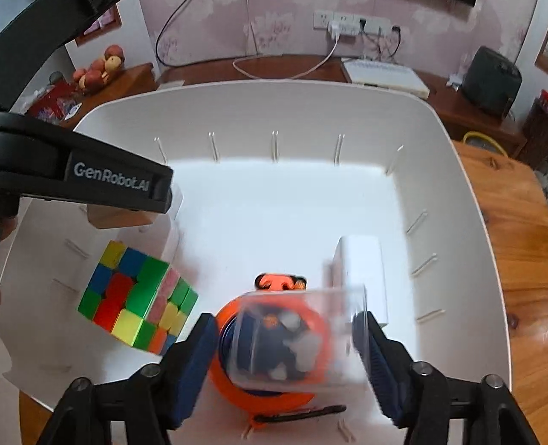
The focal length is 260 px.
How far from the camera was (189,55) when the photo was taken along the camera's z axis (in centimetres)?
100.3

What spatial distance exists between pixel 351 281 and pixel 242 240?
9.3cm

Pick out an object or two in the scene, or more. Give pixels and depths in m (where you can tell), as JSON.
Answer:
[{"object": "white charger", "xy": [362, 263], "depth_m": 0.142}, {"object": "clear plastic box", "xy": [305, 336]}, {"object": "wooden table", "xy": [539, 289]}, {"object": "colour cube", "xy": [137, 297], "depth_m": 0.127}, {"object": "orange tape measure", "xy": [266, 395]}, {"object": "large white bin", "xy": [471, 221], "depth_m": 0.117}]

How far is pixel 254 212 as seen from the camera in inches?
8.42

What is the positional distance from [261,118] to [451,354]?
220mm

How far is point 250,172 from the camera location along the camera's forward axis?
0.781 feet

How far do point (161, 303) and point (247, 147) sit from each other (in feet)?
0.511

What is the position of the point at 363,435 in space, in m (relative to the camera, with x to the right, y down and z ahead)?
(0.057, 0.138, 0.122)

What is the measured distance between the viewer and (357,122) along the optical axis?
0.652 feet

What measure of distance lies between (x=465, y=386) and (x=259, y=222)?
0.581 feet

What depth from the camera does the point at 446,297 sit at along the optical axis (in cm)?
13.4

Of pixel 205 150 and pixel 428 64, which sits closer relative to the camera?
pixel 205 150

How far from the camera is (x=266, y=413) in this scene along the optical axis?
114 millimetres

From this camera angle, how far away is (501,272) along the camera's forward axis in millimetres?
174

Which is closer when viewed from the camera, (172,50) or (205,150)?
(205,150)

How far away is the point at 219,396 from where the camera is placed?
0.142 m

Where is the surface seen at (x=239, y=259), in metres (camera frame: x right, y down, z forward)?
(-0.026, 0.027, 0.192)

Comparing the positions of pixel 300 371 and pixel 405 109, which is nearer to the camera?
pixel 300 371
